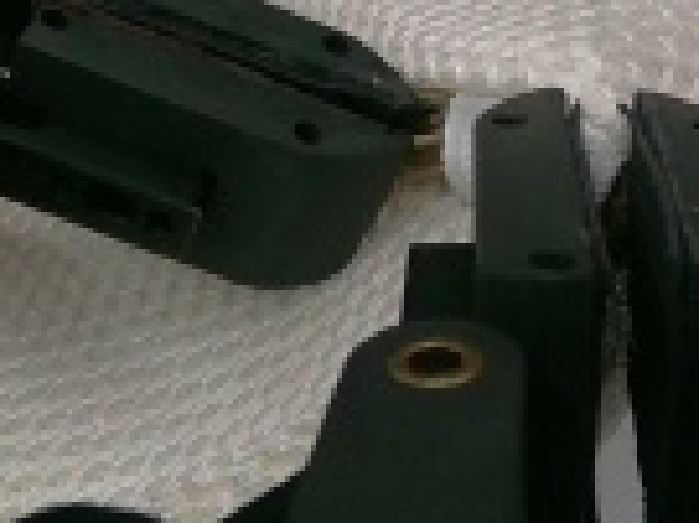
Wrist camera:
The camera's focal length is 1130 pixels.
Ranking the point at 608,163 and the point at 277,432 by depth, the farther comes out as the point at 277,432.
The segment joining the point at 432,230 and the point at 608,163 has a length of 3.4 cm.
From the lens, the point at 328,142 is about 9.8 cm away.
